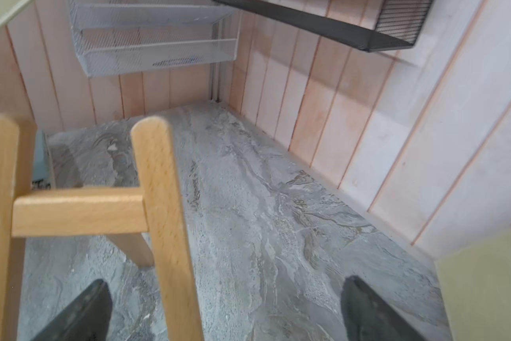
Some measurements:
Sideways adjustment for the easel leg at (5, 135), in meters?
0.104 m left
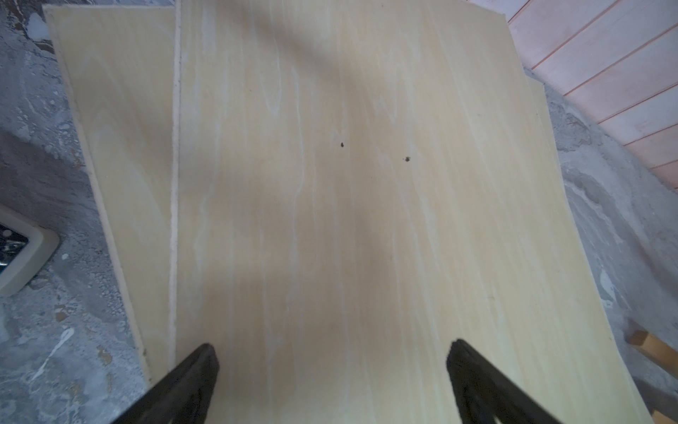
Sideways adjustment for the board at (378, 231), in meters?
0.027 m right
